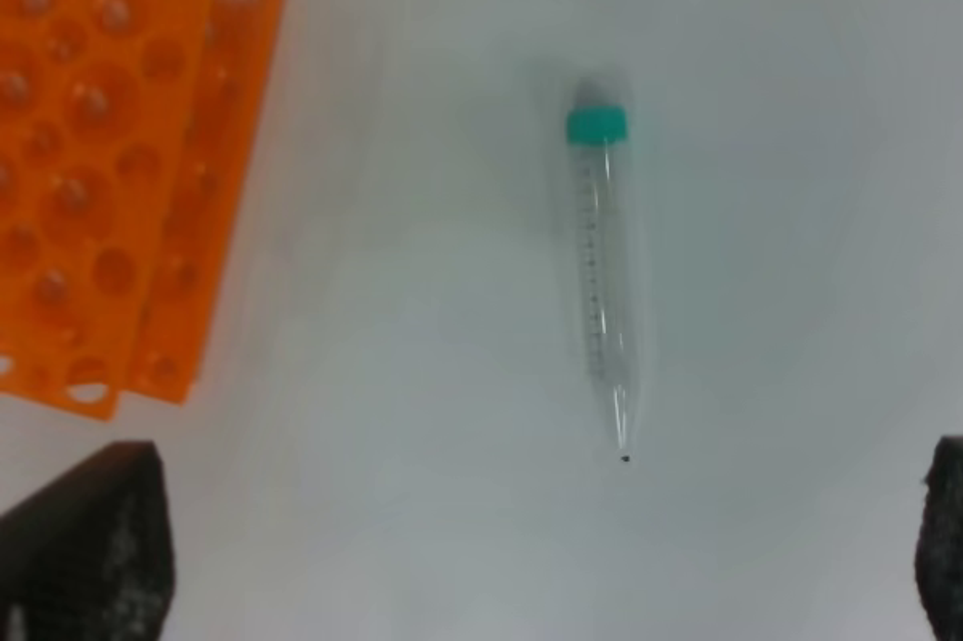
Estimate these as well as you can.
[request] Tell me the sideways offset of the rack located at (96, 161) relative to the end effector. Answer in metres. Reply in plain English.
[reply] Lining my fingers up with the rack located at (96, 161) takes a sideways move of 0.136 m left.
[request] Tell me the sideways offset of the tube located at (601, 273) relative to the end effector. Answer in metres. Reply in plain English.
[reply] Lining my fingers up with the tube located at (601, 273) takes a sideways move of 0.035 m right.
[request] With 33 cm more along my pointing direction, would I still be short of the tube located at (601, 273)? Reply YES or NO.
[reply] NO
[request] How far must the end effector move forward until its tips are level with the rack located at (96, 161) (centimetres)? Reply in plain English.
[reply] Depth-wise, along the approach, the rack located at (96, 161) lies in front of the fingers by 22.2 cm.
